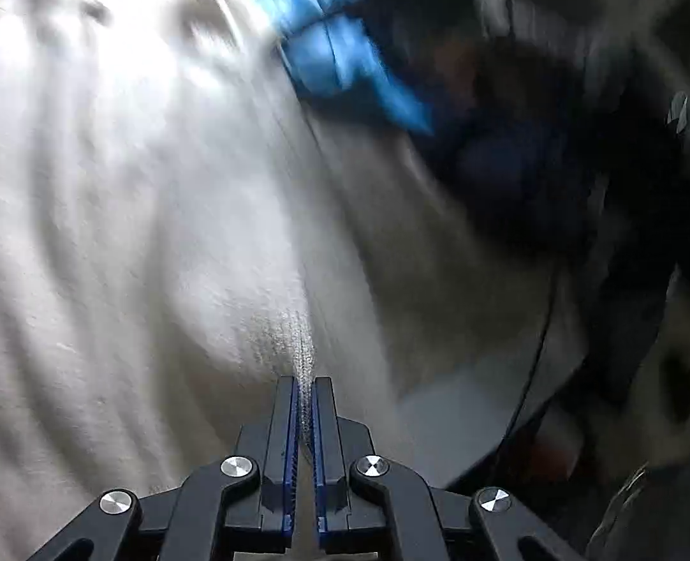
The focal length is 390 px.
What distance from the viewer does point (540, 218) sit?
348 mm

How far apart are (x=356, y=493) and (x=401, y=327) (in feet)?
0.522

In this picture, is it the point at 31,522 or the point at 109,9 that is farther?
the point at 109,9

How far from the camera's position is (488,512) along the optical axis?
0.061 meters

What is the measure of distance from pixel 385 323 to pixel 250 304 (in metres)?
0.083

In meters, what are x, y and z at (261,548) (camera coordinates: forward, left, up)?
(0.064, 0.016, -0.054)

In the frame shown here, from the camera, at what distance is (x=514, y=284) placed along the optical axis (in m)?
0.303

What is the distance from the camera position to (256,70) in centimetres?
26.2

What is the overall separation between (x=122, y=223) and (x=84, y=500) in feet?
0.439

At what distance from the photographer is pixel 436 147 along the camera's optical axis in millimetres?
311

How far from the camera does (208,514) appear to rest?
0.193 feet

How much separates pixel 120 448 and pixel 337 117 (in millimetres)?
256

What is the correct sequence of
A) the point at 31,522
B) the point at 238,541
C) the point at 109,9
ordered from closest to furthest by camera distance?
the point at 238,541 → the point at 31,522 → the point at 109,9

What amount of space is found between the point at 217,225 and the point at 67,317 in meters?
0.089

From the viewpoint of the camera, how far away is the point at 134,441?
0.139 metres

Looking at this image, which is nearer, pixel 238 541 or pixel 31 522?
pixel 238 541

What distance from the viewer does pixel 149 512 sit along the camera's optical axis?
6.0 cm

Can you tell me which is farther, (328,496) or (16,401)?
(16,401)

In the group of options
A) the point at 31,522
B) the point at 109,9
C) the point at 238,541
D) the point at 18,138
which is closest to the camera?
the point at 238,541

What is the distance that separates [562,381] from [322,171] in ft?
0.872

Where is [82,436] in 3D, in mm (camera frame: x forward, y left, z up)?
(128, 108, -66)

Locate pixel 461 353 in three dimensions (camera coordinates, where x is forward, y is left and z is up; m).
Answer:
(0.248, -0.077, -0.047)

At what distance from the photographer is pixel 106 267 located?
16.1cm
